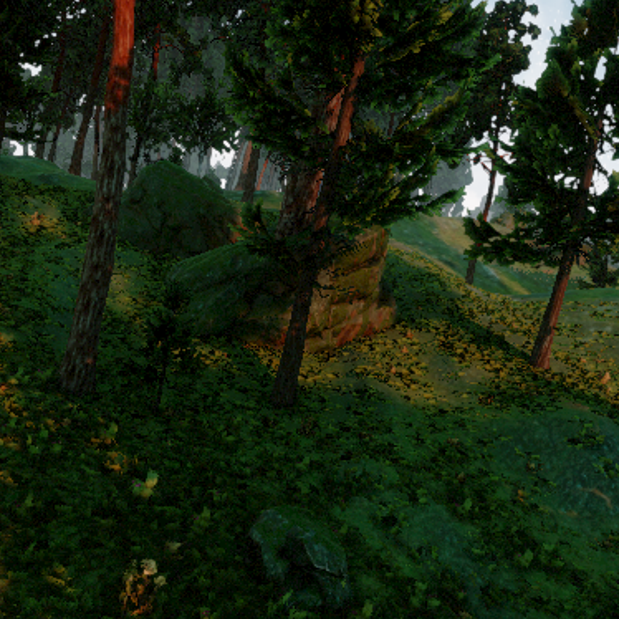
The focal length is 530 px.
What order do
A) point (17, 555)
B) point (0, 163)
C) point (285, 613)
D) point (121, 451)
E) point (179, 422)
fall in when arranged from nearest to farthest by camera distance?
point (17, 555) → point (285, 613) → point (121, 451) → point (179, 422) → point (0, 163)

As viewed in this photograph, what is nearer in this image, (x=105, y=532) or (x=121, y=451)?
(x=105, y=532)

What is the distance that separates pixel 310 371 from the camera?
1983cm

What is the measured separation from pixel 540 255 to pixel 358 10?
532 inches

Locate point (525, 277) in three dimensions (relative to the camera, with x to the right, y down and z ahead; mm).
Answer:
(25867, -3661, 65791)

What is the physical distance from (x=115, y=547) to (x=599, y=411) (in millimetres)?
16900

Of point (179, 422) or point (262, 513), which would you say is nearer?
point (262, 513)

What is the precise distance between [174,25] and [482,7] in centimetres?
3527

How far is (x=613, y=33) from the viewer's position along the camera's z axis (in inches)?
911

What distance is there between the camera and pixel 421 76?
16.3 m

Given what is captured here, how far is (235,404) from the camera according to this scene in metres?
15.8

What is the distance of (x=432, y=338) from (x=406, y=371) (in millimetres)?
4444

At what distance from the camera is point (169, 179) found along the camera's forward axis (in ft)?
96.5

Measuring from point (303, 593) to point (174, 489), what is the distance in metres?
3.37

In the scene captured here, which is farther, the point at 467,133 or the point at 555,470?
the point at 467,133

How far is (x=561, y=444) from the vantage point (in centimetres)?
1668

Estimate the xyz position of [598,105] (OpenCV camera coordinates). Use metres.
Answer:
(11.72, -8.26, 22.80)

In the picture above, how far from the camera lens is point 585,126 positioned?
22120mm

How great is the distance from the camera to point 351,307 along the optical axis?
22.9 m

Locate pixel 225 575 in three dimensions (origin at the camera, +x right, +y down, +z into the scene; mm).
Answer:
(-1403, 4443, 8543)

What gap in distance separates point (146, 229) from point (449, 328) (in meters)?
16.6

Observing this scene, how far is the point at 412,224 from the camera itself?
234ft

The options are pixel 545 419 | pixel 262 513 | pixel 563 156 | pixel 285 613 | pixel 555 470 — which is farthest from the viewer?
pixel 563 156
